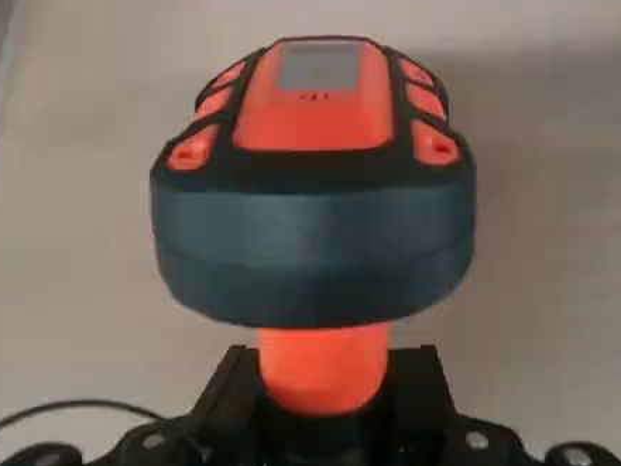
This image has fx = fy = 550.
<question>What's the depth of the barcode scanner at column 315, row 220 in this frame?</question>
<answer>It's 80 mm away.</answer>
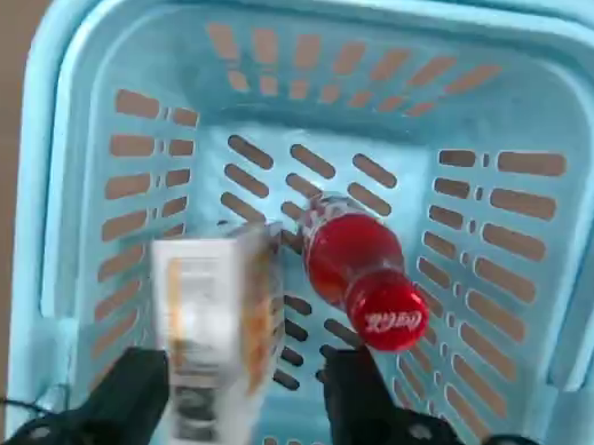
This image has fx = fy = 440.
<question>What's the depth of pixel column 18, row 357 in this frame?</question>
<answer>It's 164 mm away.</answer>
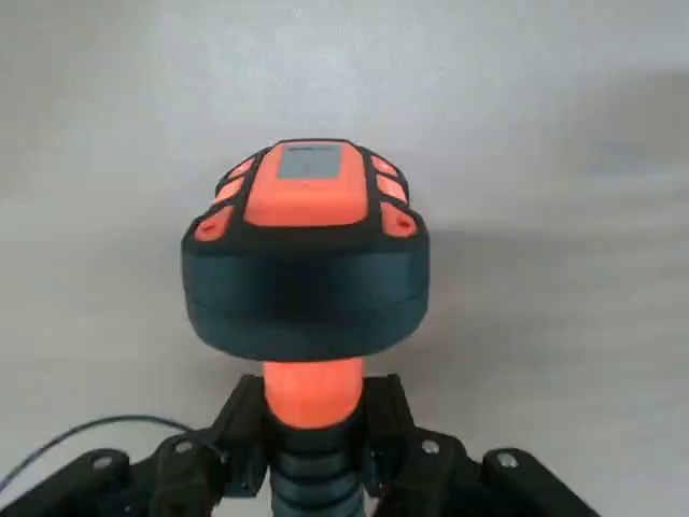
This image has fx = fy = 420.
<question>What's the depth of the barcode scanner at column 307, row 260 in this frame?</question>
<answer>It's 80 mm away.</answer>
